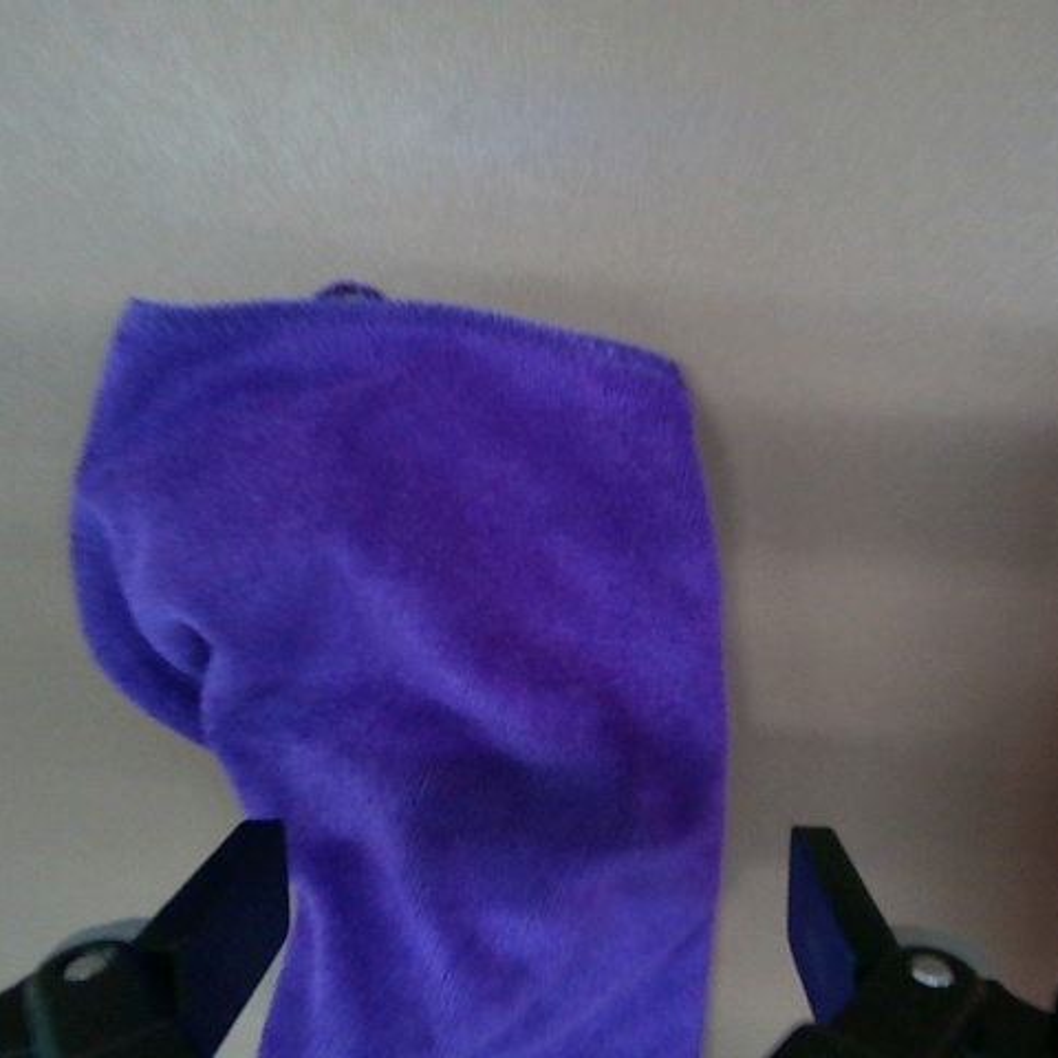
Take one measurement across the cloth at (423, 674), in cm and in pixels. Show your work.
Actual size ≈ 14.9 cm
Edges: (106, 674), (721, 674)
Apparent size = 721 − 106 = 615 px
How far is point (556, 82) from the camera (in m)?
0.172
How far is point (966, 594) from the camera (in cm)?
19.8
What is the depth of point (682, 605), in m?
0.191
